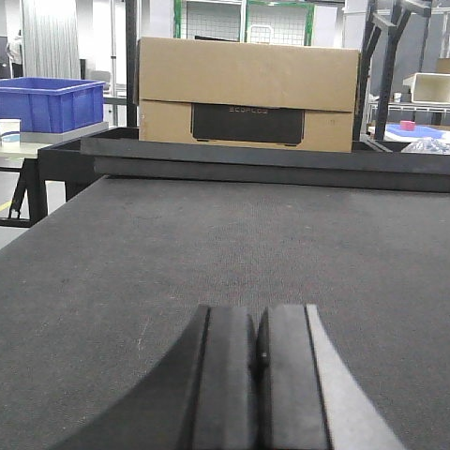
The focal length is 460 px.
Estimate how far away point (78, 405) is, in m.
0.324
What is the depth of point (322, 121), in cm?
96.3
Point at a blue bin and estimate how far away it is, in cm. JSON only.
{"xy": [36, 103], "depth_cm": 144.0}
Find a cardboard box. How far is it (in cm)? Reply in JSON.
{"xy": [248, 93], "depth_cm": 94.4}
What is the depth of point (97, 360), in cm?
37.3
